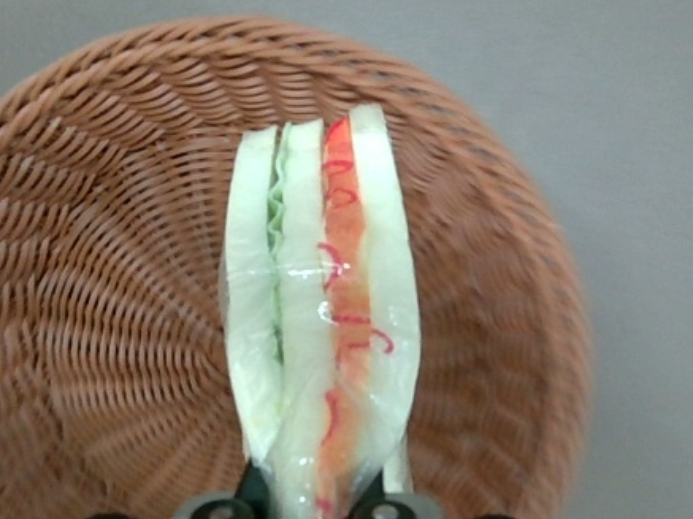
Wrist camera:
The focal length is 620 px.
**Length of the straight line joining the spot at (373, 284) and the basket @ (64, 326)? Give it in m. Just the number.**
0.214

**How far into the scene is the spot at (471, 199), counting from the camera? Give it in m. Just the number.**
0.254

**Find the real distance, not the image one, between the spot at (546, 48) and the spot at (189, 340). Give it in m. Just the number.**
0.218

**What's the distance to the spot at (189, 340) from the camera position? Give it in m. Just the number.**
0.301

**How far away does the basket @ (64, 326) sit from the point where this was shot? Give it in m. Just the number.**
0.305

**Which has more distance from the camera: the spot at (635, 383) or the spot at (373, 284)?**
spot at (635, 383)

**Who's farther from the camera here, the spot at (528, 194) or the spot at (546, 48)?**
spot at (546, 48)

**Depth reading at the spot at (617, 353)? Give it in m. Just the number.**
0.301

